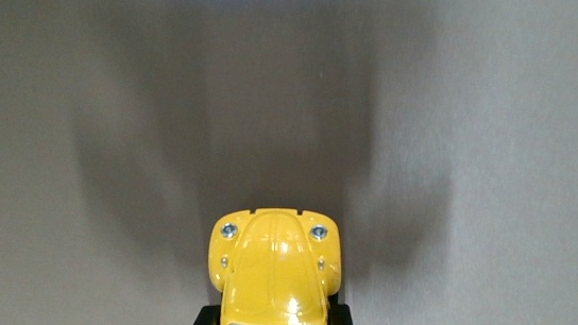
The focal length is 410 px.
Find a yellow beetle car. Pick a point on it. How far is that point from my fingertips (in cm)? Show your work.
Where the fingertips would meet: pixel (276, 324), depth ~ 16.4 cm
Yellow beetle car: pixel (273, 257), depth ~ 13.2 cm
Ahead = object depth - fingertip depth = 13.2 - 16.4 = -3.2 cm
Right of the fingertips ~ 0.1 cm
Down from the fingertips ~ -3.3 cm
Total distance = sqrt(ahead**2 + right**2 + down**2) = sqrt((-3.2)**2 + 0.1**2 + (-3.3)**2) = 4.6 cm
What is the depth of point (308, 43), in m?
0.14
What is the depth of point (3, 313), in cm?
17.9
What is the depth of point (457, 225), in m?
0.15
